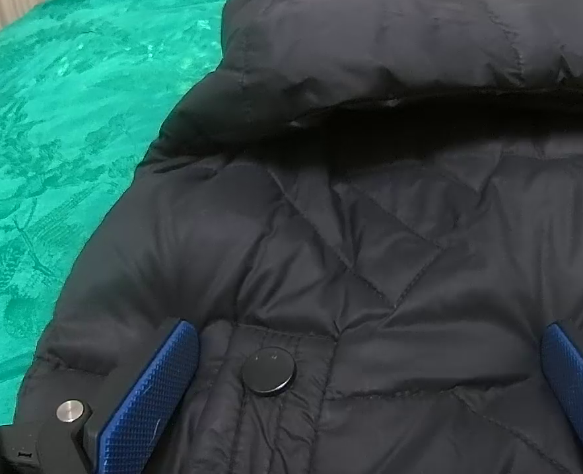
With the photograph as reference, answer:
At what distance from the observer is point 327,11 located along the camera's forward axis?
0.494 feet

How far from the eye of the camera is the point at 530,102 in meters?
0.139

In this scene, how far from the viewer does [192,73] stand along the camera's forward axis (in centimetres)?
28.2

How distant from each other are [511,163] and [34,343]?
0.203m

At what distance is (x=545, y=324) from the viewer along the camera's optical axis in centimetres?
10.3

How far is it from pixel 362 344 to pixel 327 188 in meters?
0.064

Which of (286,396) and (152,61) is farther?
(152,61)

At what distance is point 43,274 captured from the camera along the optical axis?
16.2 centimetres

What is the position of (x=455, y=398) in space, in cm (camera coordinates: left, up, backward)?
(-4.1, -4.3, -9.5)

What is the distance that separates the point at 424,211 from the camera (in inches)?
5.39

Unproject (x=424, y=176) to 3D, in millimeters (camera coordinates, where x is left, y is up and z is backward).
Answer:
(-49, 22, -146)

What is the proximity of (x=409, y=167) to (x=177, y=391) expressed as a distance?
0.113m

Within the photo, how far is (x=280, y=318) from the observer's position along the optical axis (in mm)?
120

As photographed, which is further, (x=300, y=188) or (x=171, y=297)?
(x=300, y=188)

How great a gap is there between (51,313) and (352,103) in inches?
5.74

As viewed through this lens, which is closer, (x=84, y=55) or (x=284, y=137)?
(x=284, y=137)

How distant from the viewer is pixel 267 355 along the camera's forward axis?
0.358ft

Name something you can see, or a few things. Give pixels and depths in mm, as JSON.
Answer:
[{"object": "black snap button", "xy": [269, 370], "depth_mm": 106}]
